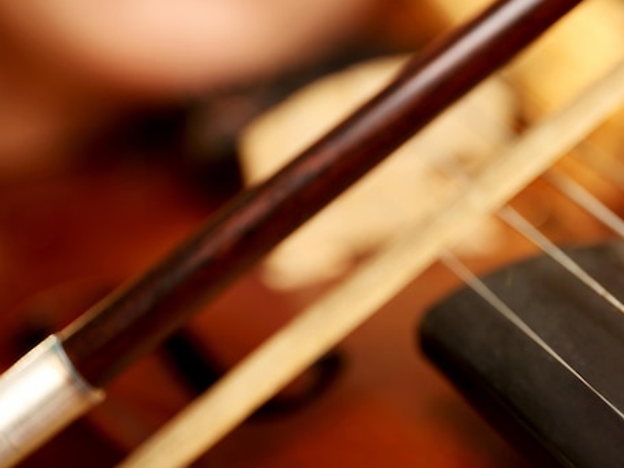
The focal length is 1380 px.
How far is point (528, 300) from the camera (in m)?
0.149
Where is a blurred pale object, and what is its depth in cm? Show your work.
Position in the image: (386, 182)
Opposite edges: (247, 179), (512, 122)
Span in pixels = sqrt((512 - 247)**2 + (179 - 122)**2) = 271 px
Actual span ~ 3.7 cm
Distance = focal length * actual span / span in pixels = 1380 * 3.7 / 271 = 18.8 cm
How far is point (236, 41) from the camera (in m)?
0.210
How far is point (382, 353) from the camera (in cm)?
16.6
